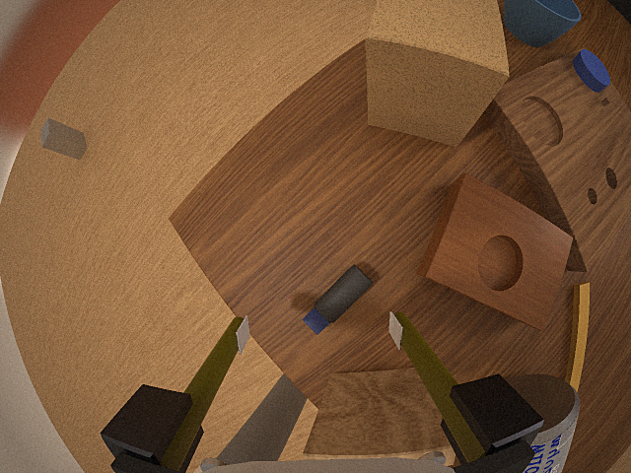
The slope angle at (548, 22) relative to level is 80 deg.
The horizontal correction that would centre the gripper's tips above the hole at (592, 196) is 20.5 cm.
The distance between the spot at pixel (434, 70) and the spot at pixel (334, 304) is 13.1 cm.
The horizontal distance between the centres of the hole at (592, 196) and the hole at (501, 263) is 10.2 cm.
